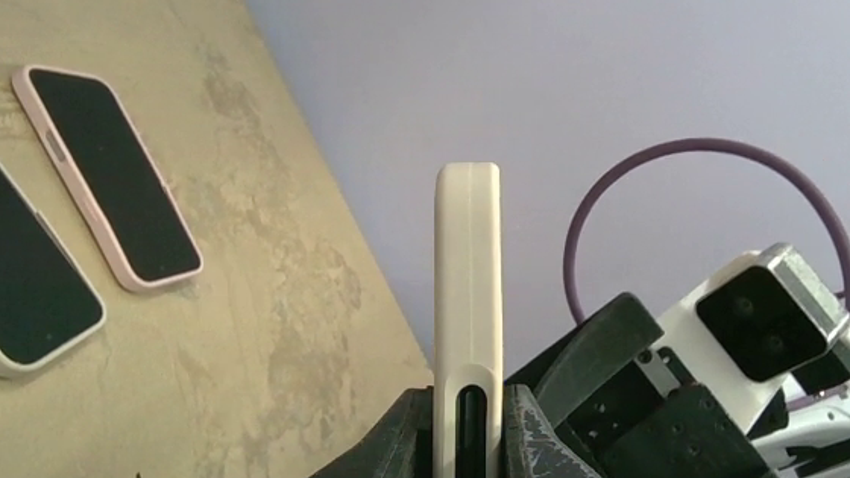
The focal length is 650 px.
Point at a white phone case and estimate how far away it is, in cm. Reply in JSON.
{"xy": [465, 357], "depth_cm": 11.2}
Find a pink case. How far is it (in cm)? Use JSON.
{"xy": [58, 154], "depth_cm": 38.5}
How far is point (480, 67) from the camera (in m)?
0.769
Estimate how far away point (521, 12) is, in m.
0.749
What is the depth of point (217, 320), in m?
0.471
